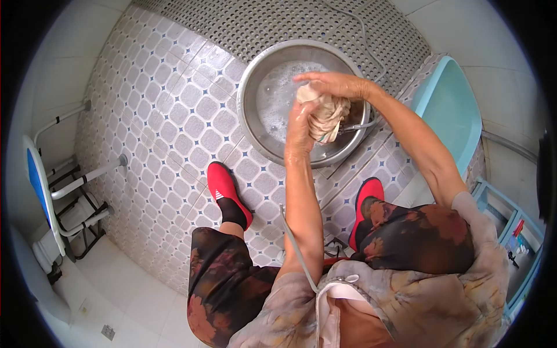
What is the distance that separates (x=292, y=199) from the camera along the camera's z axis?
0.34 metres

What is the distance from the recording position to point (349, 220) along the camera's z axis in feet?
1.67

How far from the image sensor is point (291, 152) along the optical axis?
335 millimetres

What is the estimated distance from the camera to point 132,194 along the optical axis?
1.923 feet

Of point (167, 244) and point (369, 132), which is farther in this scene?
point (167, 244)

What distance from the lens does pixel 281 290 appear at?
227 millimetres

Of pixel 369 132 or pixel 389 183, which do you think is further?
pixel 369 132

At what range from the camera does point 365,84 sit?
0.28m

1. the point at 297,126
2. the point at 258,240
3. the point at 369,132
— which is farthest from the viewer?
the point at 258,240

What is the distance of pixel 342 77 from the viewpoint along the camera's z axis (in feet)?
0.96

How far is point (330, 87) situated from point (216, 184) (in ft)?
1.37

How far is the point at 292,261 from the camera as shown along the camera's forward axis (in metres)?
0.30

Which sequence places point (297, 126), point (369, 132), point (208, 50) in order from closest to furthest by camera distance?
point (297, 126) < point (208, 50) < point (369, 132)

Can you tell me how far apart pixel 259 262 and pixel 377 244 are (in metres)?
0.62

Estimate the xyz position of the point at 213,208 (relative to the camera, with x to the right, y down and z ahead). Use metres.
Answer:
(-0.241, 0.111, 0.622)

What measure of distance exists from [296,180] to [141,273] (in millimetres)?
1218

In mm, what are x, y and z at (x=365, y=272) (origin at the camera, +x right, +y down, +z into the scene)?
(108, 117, 179)

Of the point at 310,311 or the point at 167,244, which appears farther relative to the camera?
the point at 167,244

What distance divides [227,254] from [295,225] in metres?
0.14

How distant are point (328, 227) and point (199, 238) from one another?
14.71 inches

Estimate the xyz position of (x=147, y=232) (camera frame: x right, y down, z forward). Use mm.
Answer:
(-639, 265, 666)

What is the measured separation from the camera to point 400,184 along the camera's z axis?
1.538 ft

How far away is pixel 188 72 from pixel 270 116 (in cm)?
30.7
